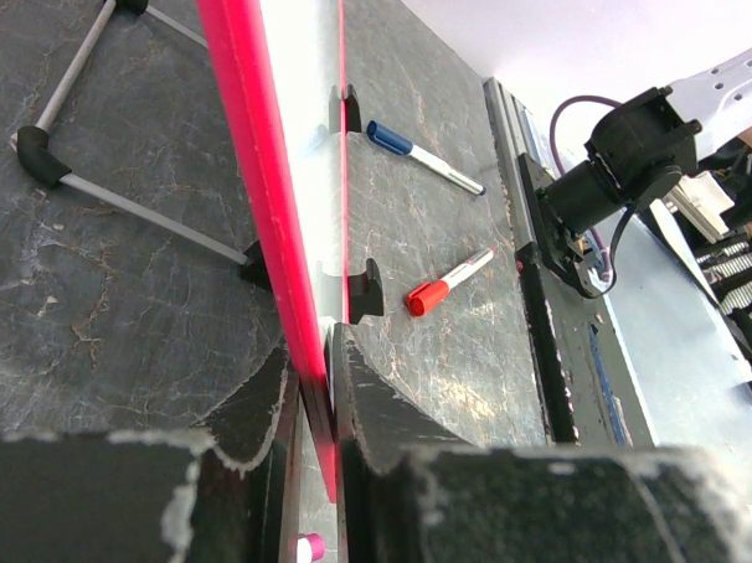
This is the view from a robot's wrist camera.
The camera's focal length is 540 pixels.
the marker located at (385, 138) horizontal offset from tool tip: 5 cm to the right.
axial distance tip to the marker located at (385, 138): 26 cm.
